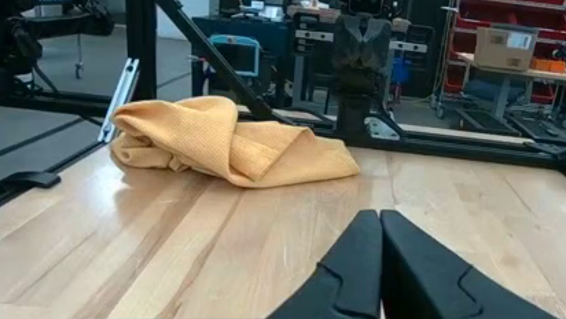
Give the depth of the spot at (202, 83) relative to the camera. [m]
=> About 2.905 meters.
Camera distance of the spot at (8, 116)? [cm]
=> About 347.7 centimeters.
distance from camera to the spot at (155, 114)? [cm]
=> About 57.8 centimeters.
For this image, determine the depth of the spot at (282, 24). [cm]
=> About 259.1 centimeters.
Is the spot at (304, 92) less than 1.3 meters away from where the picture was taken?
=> No.
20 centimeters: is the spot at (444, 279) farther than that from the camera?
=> No.
